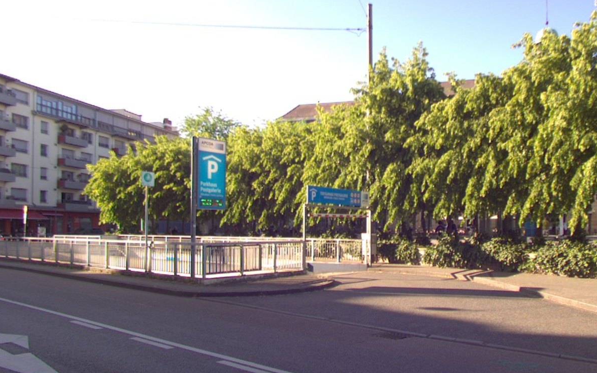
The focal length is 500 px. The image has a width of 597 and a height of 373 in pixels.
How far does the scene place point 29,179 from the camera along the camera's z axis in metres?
61.8

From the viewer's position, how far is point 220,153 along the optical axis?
15.0 meters

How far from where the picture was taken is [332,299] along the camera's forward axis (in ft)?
37.4

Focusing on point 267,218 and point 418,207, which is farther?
point 267,218

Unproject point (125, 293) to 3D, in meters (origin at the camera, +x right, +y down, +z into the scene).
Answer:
(-4.53, 2.73, 13.29)

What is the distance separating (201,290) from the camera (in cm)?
1259

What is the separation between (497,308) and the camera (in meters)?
9.66

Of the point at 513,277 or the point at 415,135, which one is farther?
the point at 415,135

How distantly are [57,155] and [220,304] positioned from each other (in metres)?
62.8

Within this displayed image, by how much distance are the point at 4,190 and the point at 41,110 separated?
1119 cm

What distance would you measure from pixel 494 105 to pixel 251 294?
1022 cm

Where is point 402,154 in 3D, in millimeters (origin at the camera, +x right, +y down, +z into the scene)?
(4086, -1204, 19439)

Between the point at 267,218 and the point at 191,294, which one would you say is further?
the point at 267,218

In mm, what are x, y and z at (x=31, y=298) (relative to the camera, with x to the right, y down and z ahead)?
(-6023, 2485, 11549)

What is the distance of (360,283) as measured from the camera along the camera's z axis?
569 inches

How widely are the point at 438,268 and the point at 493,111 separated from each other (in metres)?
5.94

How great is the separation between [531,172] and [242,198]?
17.6 meters

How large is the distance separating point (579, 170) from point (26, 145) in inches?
2486

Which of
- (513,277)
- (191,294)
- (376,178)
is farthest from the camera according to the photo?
(376,178)

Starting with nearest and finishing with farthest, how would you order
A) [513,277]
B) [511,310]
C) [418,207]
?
[511,310] → [513,277] → [418,207]

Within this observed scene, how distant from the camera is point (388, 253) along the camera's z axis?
2065 cm

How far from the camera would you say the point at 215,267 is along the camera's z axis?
1365 centimetres

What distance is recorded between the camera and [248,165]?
28.7 m
